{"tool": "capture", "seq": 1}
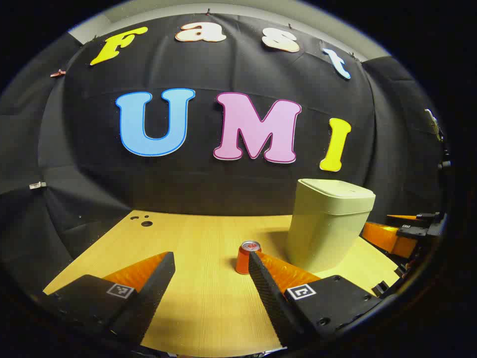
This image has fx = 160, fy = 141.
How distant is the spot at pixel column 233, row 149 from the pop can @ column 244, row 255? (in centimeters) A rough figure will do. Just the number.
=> 44
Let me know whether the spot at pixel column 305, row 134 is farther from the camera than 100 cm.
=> no
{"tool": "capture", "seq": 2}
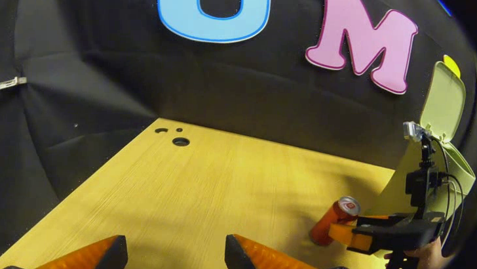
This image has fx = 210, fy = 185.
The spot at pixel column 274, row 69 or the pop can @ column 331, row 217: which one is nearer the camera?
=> pop can @ column 331, row 217
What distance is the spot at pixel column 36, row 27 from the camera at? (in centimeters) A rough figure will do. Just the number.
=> 32
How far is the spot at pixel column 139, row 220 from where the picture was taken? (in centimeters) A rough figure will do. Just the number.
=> 32
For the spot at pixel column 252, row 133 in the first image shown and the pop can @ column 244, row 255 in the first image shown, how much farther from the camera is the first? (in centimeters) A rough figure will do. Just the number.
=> 24
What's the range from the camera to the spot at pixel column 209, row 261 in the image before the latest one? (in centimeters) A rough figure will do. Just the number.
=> 42
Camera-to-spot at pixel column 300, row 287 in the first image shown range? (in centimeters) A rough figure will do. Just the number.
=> 8
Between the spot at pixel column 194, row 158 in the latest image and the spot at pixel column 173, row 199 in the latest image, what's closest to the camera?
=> spot at pixel column 173, row 199 in the latest image
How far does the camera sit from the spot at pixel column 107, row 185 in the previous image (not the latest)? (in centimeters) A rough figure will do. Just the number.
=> 57
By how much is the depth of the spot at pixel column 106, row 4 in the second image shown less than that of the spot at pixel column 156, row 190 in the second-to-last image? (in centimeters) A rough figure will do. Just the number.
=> 22
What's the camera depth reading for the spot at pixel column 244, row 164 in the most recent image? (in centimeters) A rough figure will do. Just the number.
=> 57
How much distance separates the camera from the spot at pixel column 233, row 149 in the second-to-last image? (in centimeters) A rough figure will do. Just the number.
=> 62
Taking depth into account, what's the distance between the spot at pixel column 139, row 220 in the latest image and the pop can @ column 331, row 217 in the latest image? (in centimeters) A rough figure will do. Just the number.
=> 36
